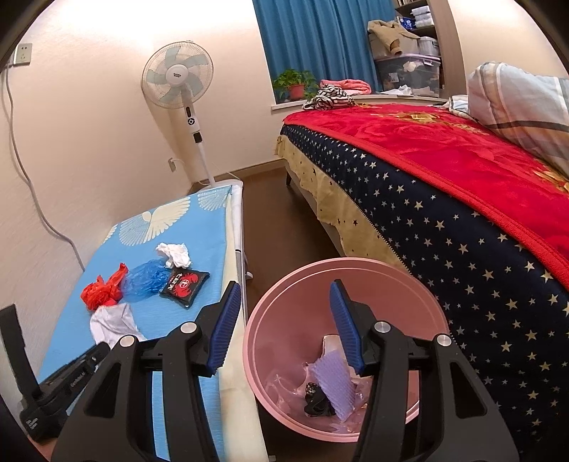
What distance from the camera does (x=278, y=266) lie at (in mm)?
846

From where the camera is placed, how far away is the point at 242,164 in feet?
5.213

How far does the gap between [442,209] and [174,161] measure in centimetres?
150.2

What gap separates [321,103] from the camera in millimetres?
849

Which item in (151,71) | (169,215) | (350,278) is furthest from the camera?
(151,71)

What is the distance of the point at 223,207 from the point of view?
483mm

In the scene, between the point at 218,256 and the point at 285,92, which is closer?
the point at 218,256

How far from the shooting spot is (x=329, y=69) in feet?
5.737

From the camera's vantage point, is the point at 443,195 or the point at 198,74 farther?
the point at 198,74

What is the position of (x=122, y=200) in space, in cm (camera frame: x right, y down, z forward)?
(-63.0, -12.9, 67.6)

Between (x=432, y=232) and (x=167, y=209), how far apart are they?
2.093 ft

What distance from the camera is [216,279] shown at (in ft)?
1.020

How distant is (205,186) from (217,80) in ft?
2.592

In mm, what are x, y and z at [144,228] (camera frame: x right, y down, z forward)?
(-395, -14, 529)

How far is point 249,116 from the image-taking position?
1.409m

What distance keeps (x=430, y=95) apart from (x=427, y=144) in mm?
2124

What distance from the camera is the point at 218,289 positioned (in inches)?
11.41
